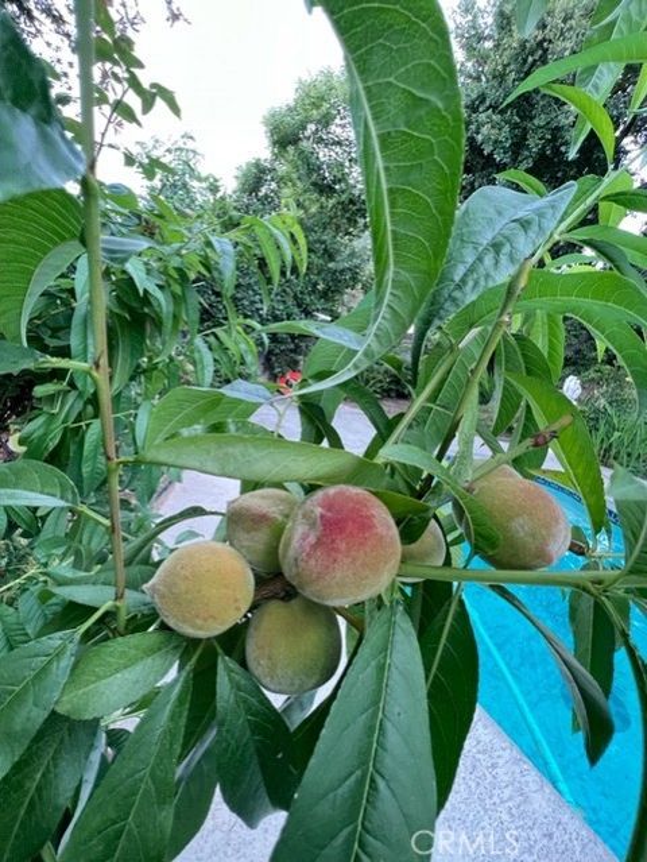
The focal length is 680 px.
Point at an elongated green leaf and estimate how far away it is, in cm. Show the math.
Location: (264, 459)
Edges: (146, 451), (383, 472)
Size in pixels = sqrt((383 - 146)**2 + (472 - 451)**2) = 238 px
Physical size ~ 9.8 cm
Depth = focal length * physical size / size in pixels = 680 * 9.8 / 238 = 28.0 cm
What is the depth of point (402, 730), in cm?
28.8
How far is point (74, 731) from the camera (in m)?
0.336
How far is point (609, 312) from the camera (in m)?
0.379
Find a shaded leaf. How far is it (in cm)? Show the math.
Location: (450, 688)
Edges: (440, 810), (453, 599)
Size in pixels = sqrt((453 - 440)**2 + (810 - 599)**2) = 211 px
Physical size ~ 11.2 cm
Depth = focal length * physical size / size in pixels = 680 * 11.2 / 211 = 36.1 cm
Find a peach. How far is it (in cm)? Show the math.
Location: (340, 547)
Edges: (289, 580), (390, 513)
Size in pixels = sqrt((390 - 289)**2 + (580 - 513)**2) = 121 px
Physical size ~ 5.2 cm
Depth = focal length * physical size / size in pixels = 680 * 5.2 / 121 = 29.2 cm
